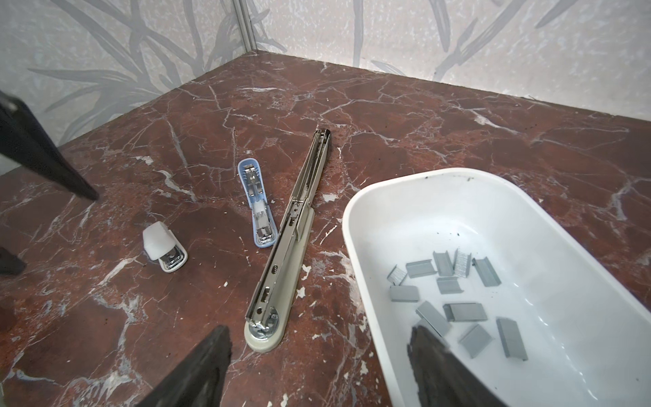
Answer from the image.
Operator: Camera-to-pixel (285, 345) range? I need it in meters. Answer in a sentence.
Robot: The camera depth at pixel (285, 345) is 0.205 m.
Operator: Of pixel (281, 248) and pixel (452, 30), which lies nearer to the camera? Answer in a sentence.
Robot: Between pixel (281, 248) and pixel (452, 30), the one more in the foreground is pixel (281, 248).
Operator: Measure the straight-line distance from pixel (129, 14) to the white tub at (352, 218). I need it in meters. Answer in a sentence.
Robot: As the crow flies, pixel (129, 14) to the white tub at (352, 218) is 0.697 m.
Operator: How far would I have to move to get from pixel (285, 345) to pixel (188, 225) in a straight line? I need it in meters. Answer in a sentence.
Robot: The direct distance between pixel (285, 345) and pixel (188, 225) works out to 0.196 m.
